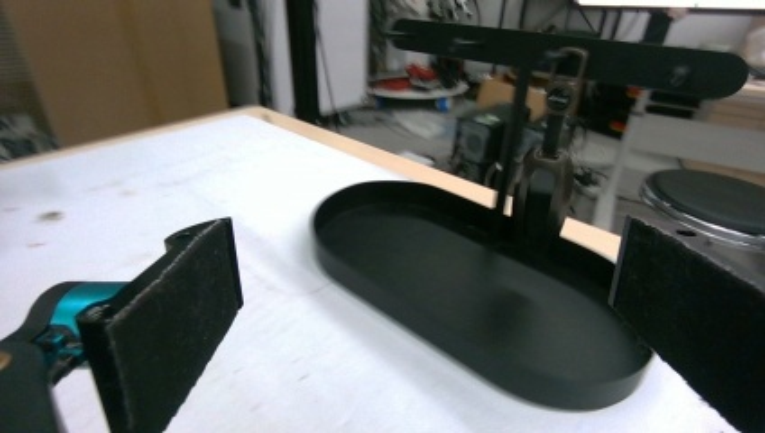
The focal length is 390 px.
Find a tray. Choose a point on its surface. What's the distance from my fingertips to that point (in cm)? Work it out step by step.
Where the fingertips would meet: at (412, 246), depth: about 11.2 cm
Tray: at (379, 224), depth: about 41.3 cm
Forward = object depth - fingertip depth = 41.3 - 11.2 = 30.1 cm
Right of the fingertips: about -1.0 cm
Down from the fingertips: about -0.1 cm
Distance = sqrt(forward^2 + right^2 + down^2) = sqrt(30.1^2 + (-1.0)^2 + (-0.1)^2) = 30.1 cm
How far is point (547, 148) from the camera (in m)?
0.301
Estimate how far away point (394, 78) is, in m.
3.272
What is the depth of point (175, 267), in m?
0.066
